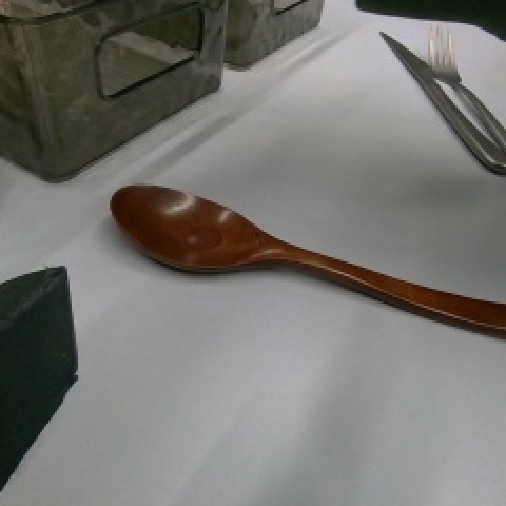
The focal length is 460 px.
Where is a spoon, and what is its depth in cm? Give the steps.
Position in the image: (190, 232)
Edge pixels: (111, 207), (499, 336)
Size in pixels = √((499 − 111)² + (336 − 207)²) = 409 px
True size ≈ 17.3 cm
Depth = focal length × true size / size in pixels = 460 × 17.3 / 409 = 19.5 cm
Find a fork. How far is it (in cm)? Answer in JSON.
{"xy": [443, 57], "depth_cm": 39.8}
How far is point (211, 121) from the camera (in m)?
0.287
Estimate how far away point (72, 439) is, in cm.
14.2
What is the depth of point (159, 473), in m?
0.139
